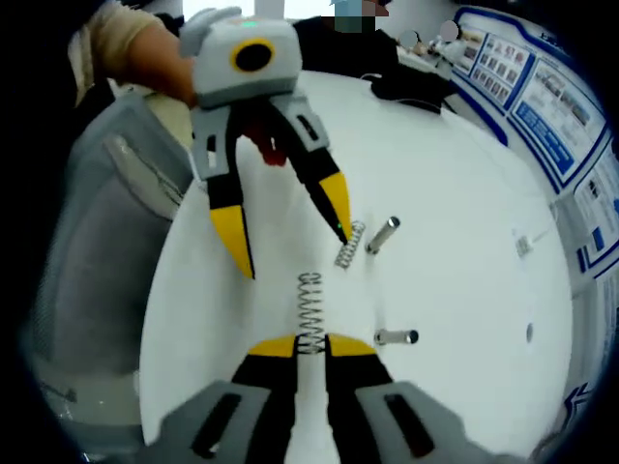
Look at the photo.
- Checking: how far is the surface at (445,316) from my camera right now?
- 7 inches
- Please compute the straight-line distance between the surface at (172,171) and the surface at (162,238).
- 4 inches
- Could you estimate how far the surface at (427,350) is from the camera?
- 7 inches
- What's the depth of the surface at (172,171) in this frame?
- 9 inches
